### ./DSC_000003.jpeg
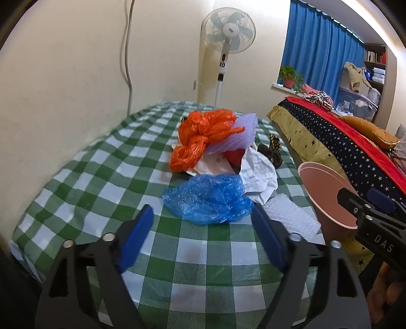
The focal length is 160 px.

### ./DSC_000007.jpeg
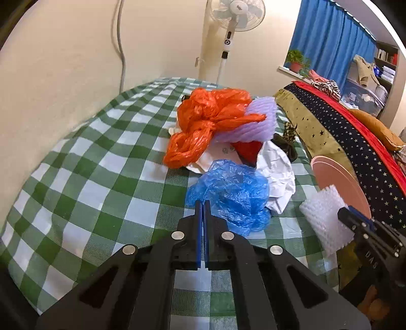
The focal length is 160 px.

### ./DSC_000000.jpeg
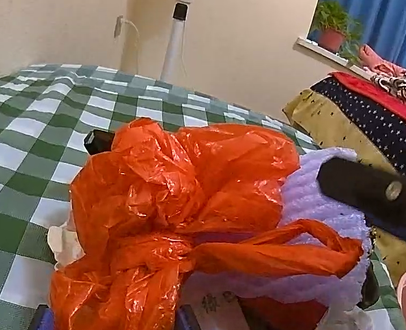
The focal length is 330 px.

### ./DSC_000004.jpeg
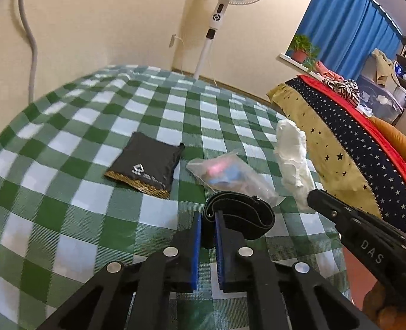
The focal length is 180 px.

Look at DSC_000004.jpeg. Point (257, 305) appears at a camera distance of four centimetres.
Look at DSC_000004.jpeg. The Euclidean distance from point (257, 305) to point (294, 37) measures one hundred eighty-one centimetres.
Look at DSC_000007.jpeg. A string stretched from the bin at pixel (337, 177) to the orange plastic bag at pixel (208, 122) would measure forty-three centimetres.
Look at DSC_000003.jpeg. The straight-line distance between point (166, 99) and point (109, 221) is sixty-seven centimetres.
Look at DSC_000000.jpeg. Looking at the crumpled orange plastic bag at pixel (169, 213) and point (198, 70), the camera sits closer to the crumpled orange plastic bag at pixel (169, 213).
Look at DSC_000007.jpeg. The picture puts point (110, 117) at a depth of twenty-four centimetres.
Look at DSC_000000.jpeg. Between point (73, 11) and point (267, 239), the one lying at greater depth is point (73, 11).
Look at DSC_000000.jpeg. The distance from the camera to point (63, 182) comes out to twenty-three centimetres.
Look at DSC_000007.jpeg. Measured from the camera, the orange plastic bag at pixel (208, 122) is nineteen centimetres away.
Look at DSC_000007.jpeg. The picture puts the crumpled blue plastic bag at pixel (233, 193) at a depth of thirteen centimetres.
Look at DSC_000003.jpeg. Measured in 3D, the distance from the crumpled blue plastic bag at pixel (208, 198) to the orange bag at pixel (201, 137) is eleven centimetres.
